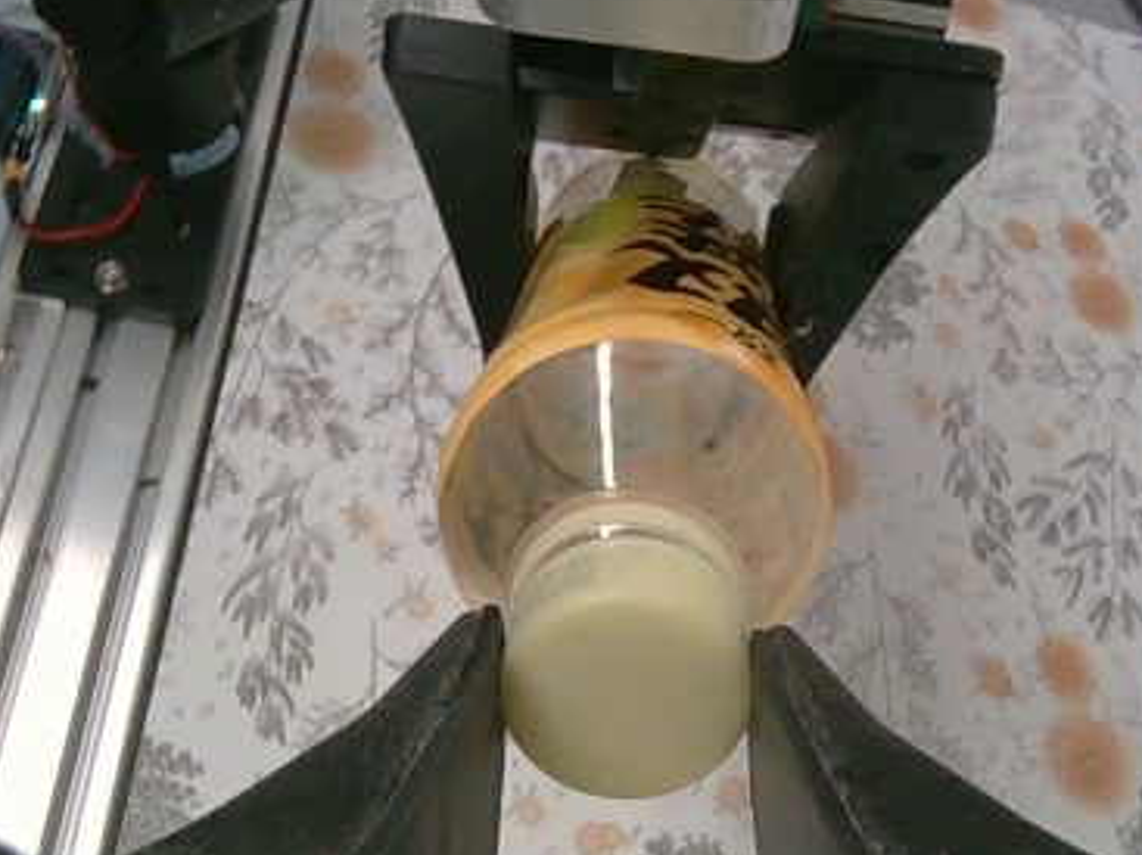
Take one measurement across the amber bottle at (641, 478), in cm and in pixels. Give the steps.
Real size ≈ 5.8 cm
Edges: (467, 400), (819, 559)
Apparent size = √((819 − 467)² + (559 − 400)²) = 386 px
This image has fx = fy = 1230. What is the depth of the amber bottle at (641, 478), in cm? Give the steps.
Distance from the camera = focal length × real size / apparent size = 1230 × 5.8 / 386 = 18.5 cm
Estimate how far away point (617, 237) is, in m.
0.213
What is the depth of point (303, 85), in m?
0.573
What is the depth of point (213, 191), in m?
0.522
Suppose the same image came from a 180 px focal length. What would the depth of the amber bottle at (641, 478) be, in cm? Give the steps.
Distance from the camera = focal length × real size / apparent size = 180 × 5.8 / 386 = 2.7 cm
